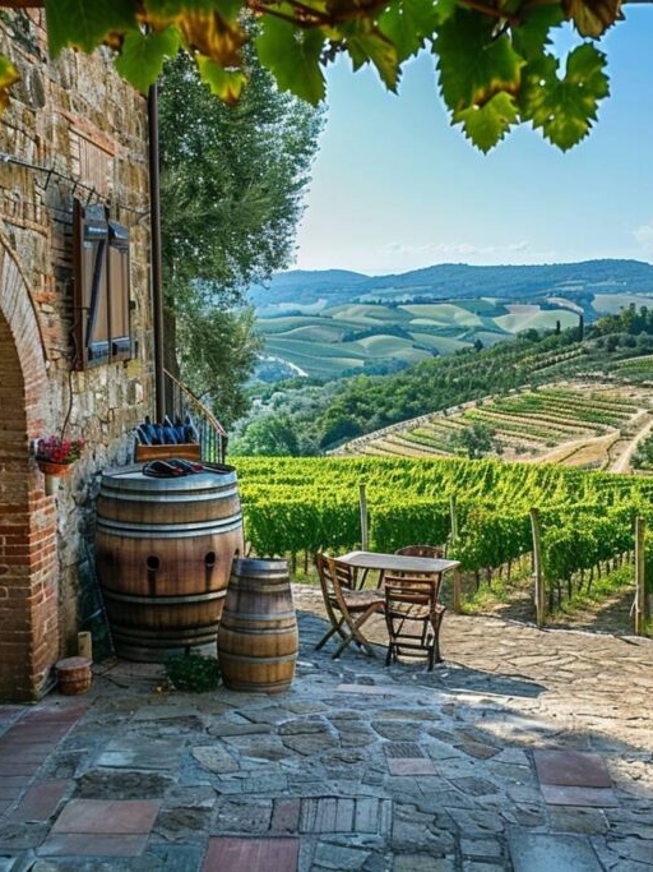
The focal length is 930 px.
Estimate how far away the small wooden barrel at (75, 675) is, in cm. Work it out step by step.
Edge pixels: (73, 656), (73, 695)
Real span ≈ 21.9 cm
Span in pixels = 695 − 656 = 39 px
Depth = focal length × real span / span in pixels = 930 × 21.9 / 39 = 522.2 cm
